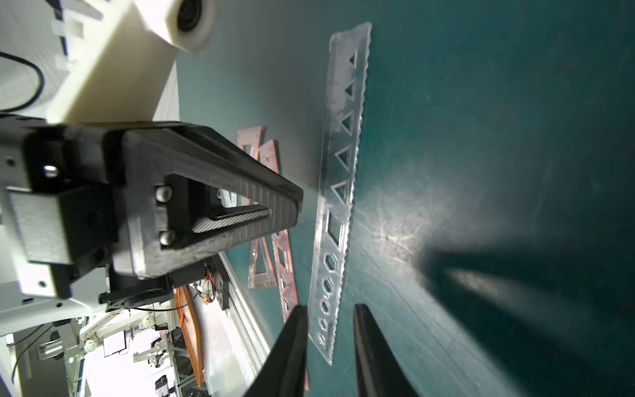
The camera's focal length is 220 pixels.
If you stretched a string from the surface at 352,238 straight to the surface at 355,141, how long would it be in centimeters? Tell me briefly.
The Euclidean distance from the surface at 352,238 to the surface at 355,141 measures 5.4 cm.
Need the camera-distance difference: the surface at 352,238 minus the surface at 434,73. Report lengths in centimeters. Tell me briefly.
In this image, the surface at 352,238 is behind the surface at 434,73 by roughly 4.2 cm.
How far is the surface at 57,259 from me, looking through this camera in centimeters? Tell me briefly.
From the viewpoint of this photo, the surface at 57,259 is 8.1 cm away.
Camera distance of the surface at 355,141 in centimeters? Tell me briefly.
The surface at 355,141 appears at a camera distance of 12.7 cm.
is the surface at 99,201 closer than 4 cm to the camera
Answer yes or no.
No
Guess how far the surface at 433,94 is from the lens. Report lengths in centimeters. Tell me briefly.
The camera sees the surface at 433,94 at a depth of 9.4 cm.
